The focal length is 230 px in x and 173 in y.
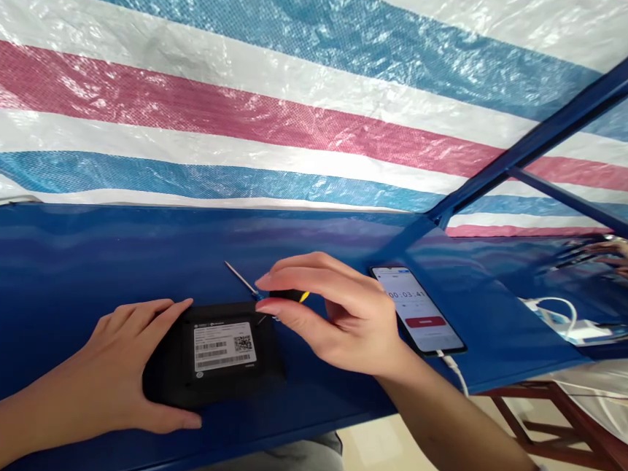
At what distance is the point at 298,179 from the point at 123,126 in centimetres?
28.4

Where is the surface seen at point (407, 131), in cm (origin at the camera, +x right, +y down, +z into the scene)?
(14.6, -22.4, 42.7)

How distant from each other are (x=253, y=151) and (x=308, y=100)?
11.8 cm

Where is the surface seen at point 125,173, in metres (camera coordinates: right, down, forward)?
(-0.285, -0.126, 0.305)

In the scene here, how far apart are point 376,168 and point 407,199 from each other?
13.8cm

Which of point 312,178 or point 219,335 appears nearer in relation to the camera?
point 219,335

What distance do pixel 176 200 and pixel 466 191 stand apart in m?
0.578

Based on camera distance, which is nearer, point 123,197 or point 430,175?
point 123,197

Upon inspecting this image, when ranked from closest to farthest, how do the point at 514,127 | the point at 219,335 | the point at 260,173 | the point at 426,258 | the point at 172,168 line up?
1. the point at 219,335
2. the point at 172,168
3. the point at 260,173
4. the point at 514,127
5. the point at 426,258

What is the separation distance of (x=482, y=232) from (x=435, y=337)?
714 mm

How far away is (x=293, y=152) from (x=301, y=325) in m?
0.368

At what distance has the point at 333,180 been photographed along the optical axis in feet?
1.581

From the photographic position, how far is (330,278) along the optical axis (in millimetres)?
125

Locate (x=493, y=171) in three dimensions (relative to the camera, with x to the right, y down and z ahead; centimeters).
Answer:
(32.6, -15.6, 51.8)

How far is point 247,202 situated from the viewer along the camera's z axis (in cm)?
43.4

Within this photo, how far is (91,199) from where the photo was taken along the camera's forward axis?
30.3 cm

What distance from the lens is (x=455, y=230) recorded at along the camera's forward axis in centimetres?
79.3

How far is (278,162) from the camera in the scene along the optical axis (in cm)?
40.2

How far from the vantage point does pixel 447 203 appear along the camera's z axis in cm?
59.0

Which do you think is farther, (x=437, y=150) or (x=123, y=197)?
(x=437, y=150)

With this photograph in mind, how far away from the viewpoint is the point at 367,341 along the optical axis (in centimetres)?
14.2

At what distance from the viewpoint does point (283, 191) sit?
1.505 feet

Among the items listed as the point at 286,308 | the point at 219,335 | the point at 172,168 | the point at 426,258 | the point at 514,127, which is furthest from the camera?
the point at 426,258
